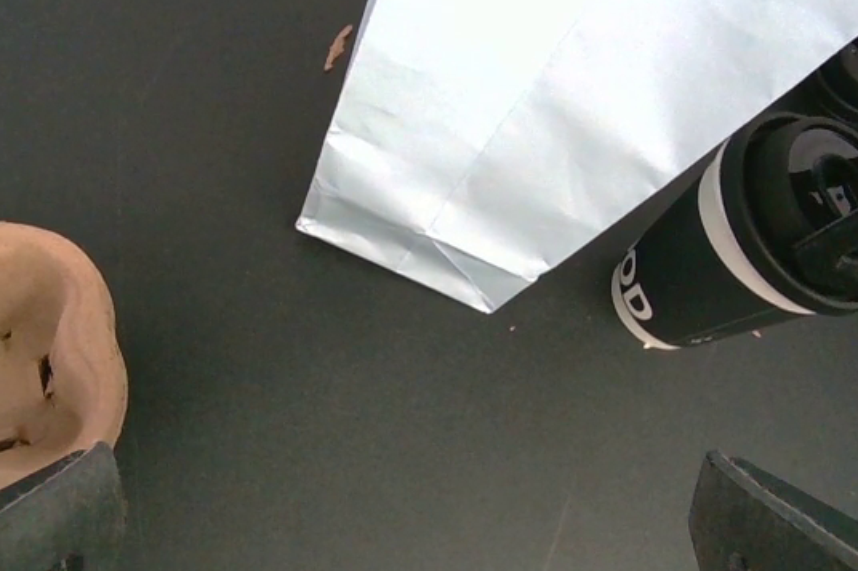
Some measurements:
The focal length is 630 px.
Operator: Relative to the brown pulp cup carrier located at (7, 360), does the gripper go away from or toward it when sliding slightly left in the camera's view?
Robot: toward
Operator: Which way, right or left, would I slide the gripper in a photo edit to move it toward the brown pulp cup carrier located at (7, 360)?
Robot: left
